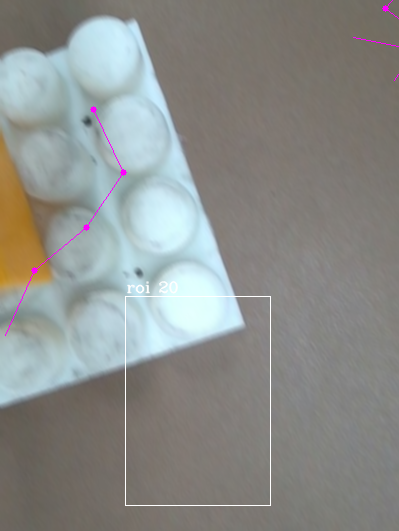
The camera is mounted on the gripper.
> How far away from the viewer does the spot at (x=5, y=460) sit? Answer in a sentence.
Along the camera's viewing axis, the spot at (x=5, y=460) is 188 millimeters out.
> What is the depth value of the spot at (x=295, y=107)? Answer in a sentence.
The picture puts the spot at (x=295, y=107) at a depth of 187 millimeters.
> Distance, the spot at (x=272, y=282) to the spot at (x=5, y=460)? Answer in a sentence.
A string stretched from the spot at (x=272, y=282) to the spot at (x=5, y=460) would measure 122 millimeters.
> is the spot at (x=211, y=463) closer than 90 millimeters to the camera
no
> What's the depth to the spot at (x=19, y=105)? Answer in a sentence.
The picture puts the spot at (x=19, y=105) at a depth of 168 millimeters.
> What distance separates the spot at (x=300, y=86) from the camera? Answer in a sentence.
From the viewpoint of this photo, the spot at (x=300, y=86) is 187 millimeters away.
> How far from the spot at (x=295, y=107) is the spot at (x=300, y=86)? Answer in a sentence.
Between the spot at (x=300, y=86) and the spot at (x=295, y=107), the distance is 9 millimeters.
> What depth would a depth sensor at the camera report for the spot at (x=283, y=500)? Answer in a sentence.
Measured from the camera, the spot at (x=283, y=500) is 186 millimeters away.
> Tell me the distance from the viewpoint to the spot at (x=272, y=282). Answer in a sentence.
The camera sees the spot at (x=272, y=282) at a depth of 186 millimeters.
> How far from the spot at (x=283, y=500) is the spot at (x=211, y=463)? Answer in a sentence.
The spot at (x=211, y=463) and the spot at (x=283, y=500) sit about 28 millimeters from each other.
